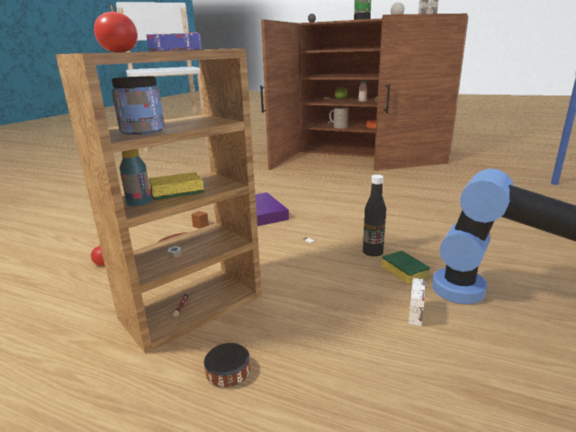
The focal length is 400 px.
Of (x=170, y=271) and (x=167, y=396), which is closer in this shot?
(x=167, y=396)

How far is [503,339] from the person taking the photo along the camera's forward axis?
2.691 feet

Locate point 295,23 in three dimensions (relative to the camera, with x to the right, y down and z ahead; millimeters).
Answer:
(39, -977, 2045)

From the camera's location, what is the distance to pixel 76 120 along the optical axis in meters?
0.723

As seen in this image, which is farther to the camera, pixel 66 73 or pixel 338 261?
pixel 338 261

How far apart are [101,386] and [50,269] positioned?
0.549m

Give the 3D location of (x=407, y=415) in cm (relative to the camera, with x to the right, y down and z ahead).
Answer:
(19.6, 32.7, 66.0)

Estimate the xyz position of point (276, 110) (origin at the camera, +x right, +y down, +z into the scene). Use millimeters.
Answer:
(-55, -519, 1976)

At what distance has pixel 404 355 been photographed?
78.6 cm

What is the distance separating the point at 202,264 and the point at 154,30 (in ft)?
7.495

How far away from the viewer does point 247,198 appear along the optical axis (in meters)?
0.887

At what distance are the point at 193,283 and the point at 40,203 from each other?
3.365ft

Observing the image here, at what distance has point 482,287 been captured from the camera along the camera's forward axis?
3.066 feet

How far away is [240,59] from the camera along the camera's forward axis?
30.37 inches

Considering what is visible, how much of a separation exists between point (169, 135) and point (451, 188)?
1311 mm

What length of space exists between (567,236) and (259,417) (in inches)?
27.74

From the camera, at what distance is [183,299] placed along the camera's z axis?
0.941 meters

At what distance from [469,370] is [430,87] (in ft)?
4.735

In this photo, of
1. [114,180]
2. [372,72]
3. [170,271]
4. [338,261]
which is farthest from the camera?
[372,72]

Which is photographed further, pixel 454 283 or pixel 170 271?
pixel 454 283

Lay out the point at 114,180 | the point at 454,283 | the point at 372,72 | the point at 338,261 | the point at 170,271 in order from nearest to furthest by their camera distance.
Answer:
the point at 114,180 < the point at 170,271 < the point at 454,283 < the point at 338,261 < the point at 372,72

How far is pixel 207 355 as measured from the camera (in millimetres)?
752

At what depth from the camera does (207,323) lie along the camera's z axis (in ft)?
2.942
